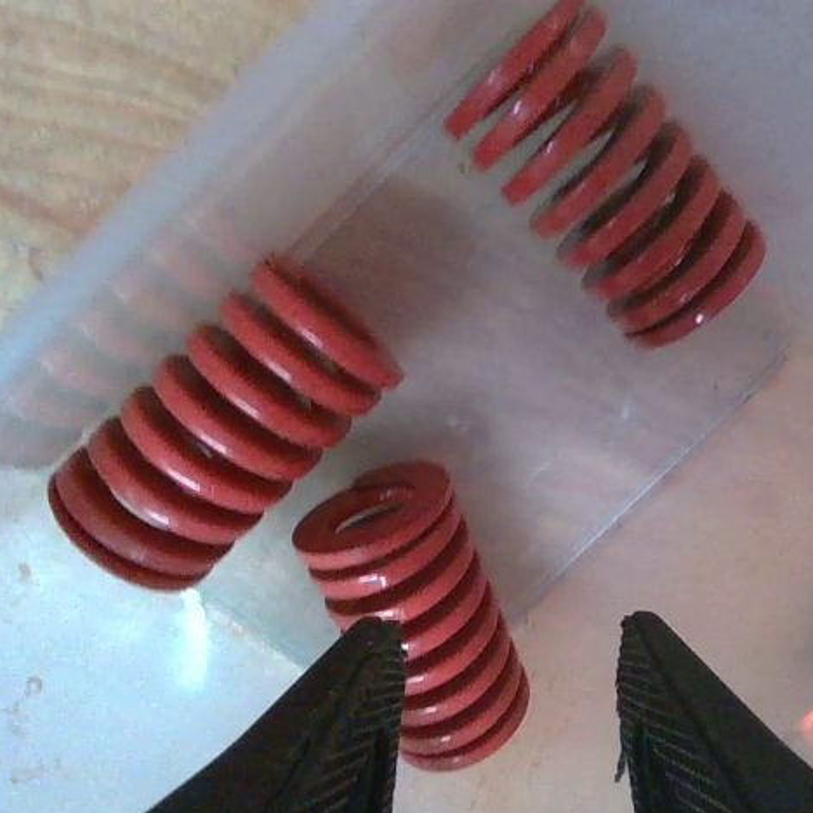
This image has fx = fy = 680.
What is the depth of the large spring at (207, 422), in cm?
10.5
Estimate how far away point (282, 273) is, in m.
0.103
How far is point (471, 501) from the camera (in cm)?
14.5
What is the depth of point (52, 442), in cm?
12.4
